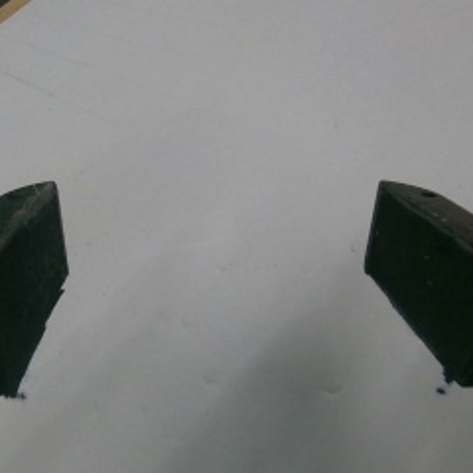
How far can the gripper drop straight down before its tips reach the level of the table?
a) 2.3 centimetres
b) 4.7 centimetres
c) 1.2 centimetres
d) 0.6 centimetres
b
